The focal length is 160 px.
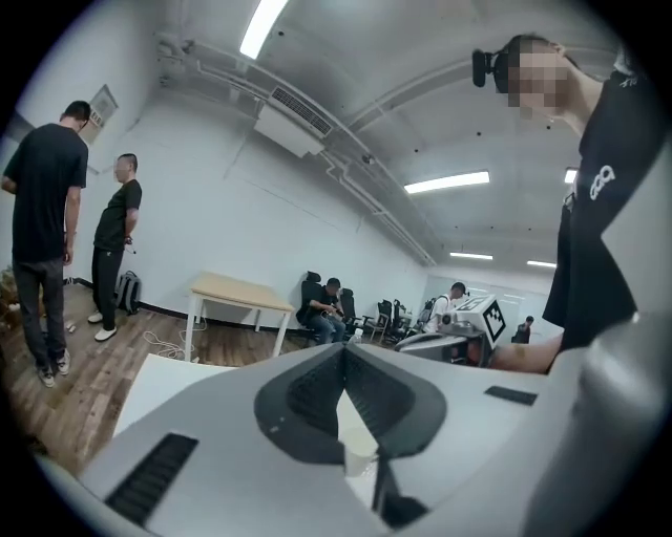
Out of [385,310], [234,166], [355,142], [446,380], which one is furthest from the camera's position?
[385,310]

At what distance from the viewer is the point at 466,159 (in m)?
1.936

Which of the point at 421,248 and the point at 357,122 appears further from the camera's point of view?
the point at 421,248

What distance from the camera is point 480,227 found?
3.525 m

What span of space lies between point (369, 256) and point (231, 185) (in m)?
3.068

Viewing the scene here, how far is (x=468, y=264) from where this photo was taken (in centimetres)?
442.9

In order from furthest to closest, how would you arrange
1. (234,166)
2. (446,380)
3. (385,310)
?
(385,310)
(234,166)
(446,380)

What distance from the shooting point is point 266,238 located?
2274mm

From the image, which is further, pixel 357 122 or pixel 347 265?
pixel 347 265

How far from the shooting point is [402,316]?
13.980 ft

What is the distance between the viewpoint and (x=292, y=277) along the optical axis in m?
2.625

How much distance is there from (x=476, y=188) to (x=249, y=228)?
420.1cm

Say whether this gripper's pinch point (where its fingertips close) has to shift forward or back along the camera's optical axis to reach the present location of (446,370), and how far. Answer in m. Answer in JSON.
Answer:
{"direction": "back", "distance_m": 0.055}

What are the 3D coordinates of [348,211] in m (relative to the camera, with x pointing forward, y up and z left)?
(3.193, 1.186, -0.167)

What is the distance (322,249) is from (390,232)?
86.64 inches

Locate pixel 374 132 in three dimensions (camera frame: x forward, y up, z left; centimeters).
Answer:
(213.0, 225.4, -56.8)

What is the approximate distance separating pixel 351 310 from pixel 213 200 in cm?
306.5

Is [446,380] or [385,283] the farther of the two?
[385,283]

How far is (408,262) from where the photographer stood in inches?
199.82

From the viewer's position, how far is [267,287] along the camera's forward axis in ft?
7.370

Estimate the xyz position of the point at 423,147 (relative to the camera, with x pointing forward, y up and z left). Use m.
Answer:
(2.099, 2.033, -1.402)

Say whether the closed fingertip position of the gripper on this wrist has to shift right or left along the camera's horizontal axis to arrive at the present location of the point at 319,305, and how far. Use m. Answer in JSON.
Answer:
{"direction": "left", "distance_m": 0.307}

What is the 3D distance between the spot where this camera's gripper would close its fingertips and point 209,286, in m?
1.668

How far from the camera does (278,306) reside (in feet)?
5.042

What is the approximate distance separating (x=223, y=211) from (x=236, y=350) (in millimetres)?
1833

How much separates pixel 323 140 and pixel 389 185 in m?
1.773

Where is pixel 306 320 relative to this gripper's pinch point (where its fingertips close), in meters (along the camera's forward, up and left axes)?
(2.200, -0.743, 0.523)
